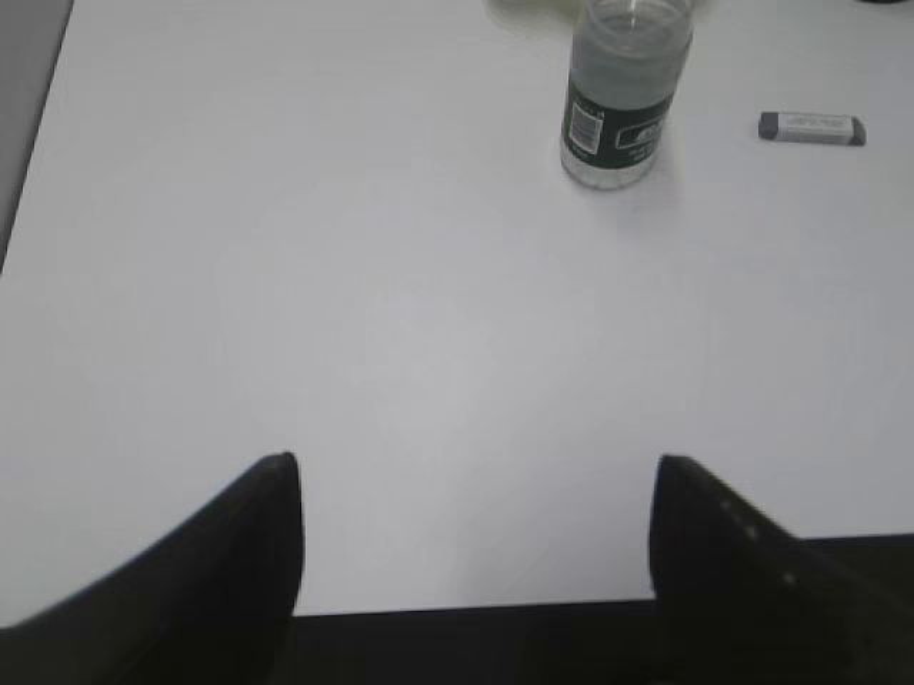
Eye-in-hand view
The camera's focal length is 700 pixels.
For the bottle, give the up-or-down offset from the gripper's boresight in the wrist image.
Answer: Up 0.074 metres
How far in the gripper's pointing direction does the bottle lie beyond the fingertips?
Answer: 0.262 metres
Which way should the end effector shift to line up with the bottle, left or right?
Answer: Right
